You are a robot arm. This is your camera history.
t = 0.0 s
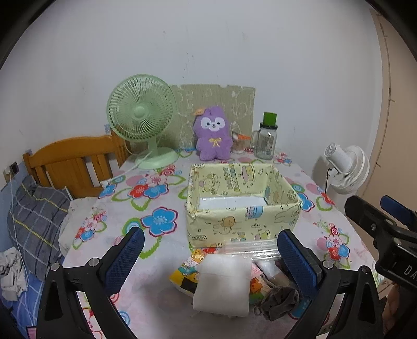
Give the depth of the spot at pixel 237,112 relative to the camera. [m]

0.638

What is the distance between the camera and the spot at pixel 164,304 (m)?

0.185

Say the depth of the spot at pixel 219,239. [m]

0.263

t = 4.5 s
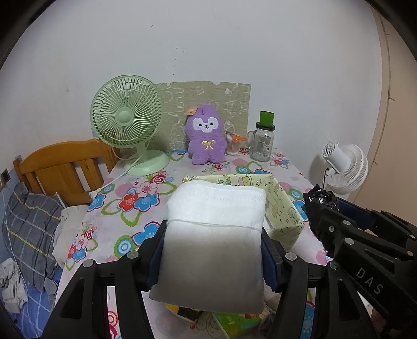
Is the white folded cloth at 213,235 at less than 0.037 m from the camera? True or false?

false

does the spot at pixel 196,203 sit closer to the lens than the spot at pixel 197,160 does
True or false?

true

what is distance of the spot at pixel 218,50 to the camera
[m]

0.447

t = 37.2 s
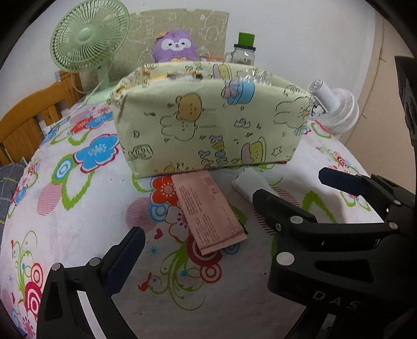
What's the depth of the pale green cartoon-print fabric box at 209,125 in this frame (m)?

0.128

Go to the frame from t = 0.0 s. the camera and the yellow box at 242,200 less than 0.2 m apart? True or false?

false

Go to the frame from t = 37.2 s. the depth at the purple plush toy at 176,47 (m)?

0.342

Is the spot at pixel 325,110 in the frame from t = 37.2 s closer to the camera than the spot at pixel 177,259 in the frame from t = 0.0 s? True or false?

false

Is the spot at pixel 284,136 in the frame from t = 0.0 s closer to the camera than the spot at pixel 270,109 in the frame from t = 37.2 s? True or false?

false

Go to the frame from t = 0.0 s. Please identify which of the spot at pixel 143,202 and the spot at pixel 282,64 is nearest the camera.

spot at pixel 143,202

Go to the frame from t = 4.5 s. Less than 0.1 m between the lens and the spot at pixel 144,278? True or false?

true

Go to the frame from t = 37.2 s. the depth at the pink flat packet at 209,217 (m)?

0.132

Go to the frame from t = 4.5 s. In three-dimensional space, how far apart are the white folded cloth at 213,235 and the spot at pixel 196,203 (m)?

0.023

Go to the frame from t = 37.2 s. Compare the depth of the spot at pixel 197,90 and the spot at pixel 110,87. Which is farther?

spot at pixel 110,87

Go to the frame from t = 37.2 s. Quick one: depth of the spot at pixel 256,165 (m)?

0.192

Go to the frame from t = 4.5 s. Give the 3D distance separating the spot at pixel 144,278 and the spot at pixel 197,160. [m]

0.502

